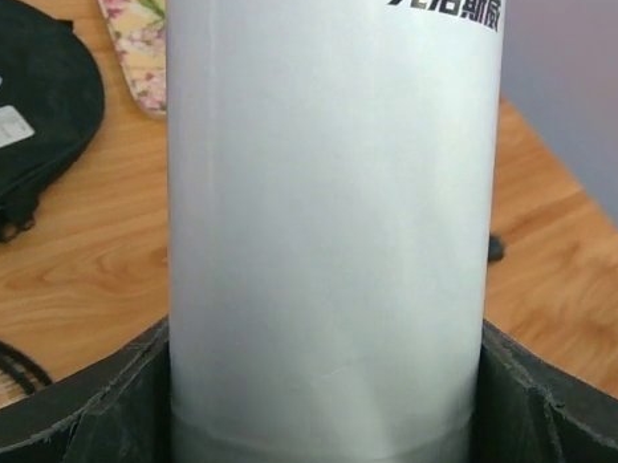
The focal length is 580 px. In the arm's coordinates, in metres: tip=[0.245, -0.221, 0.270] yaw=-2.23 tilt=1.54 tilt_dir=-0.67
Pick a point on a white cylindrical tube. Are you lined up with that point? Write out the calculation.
White cylindrical tube: pixel (338, 24)
Spot straight below the gripper: (325, 319)
Offset right in the image ≈ -0.030 m (measured in the arm's xy plane; from this camera angle, the point appears right of the landing spot)
Offset up in the image ≈ -0.003 m
Image right, in the arm's axes = (cos(yaw), sin(yaw)) = (cos(-2.23), sin(-2.23)) = (-0.612, -0.790)
Image up, in the arm's axes = (-sin(yaw), cos(yaw)) = (0.790, -0.612)
Move = offset right * image right + offset up * image up = -0.030 * (-0.612, -0.790) + (-0.003) * (0.790, -0.612) = (0.016, 0.026) m
Target = tip + move = (0.245, -0.221) + (0.016, 0.026) = (0.261, -0.195) m
Length of the move = sqrt(0.016^2 + 0.026^2) = 0.031 m
Lined up (within 0.02 m)? 0.031 >= 0.02, so no
